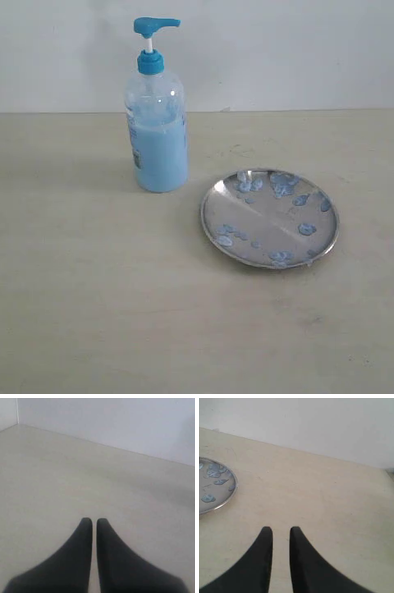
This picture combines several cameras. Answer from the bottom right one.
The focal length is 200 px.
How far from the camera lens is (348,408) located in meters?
0.58

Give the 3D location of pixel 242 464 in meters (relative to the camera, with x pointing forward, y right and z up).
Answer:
(0.507, -0.140, 0.081)

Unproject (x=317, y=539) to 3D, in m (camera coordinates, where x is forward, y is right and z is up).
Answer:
(0.369, 0.037, -0.079)

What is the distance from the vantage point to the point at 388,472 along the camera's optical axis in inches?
27.57

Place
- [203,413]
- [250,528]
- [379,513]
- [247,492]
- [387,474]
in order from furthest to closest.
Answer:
[387,474] > [203,413] > [379,513] > [247,492] > [250,528]

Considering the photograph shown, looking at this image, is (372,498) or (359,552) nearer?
(359,552)

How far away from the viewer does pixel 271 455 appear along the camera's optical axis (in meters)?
0.59

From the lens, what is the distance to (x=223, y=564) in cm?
28.3

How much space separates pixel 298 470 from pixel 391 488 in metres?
0.28

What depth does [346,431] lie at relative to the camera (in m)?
0.63

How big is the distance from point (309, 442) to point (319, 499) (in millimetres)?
256

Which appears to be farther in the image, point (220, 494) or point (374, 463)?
point (374, 463)

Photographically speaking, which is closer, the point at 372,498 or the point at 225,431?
the point at 372,498

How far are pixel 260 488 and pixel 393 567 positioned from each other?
294 millimetres

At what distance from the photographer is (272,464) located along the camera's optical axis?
546mm

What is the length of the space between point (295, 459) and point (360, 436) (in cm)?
22.3

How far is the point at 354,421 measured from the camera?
0.61m

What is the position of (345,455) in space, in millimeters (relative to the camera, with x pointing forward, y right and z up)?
(680, 164, 133)

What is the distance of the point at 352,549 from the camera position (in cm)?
37.2

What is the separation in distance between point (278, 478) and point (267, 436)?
0.21 meters

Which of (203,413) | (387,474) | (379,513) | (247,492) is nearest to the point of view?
(247,492)

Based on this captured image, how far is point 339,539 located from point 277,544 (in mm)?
122

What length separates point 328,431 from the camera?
0.63 m
